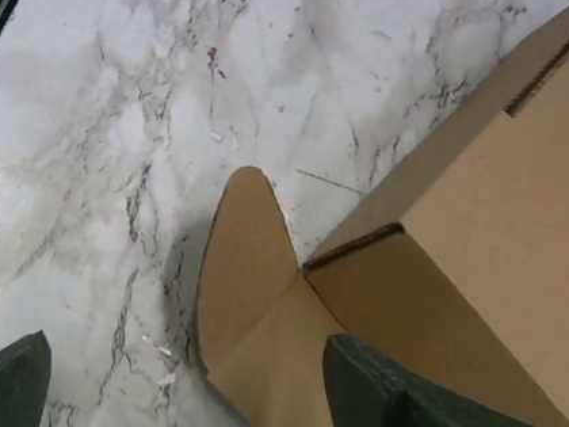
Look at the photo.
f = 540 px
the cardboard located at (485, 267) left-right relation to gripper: Right
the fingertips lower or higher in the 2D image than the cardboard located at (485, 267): Lower
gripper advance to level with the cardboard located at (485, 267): 18mm
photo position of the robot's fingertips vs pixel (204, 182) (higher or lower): Lower
